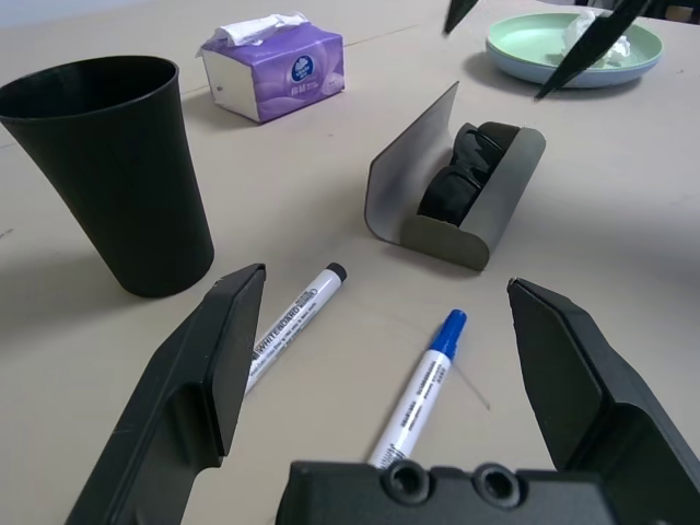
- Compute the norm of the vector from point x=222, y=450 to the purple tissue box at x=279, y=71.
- 406mm
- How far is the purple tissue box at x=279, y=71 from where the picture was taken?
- 421mm
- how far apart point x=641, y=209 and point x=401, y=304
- 202mm
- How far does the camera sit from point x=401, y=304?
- 254mm
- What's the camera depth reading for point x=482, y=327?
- 239mm
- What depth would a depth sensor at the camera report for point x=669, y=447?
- 68mm
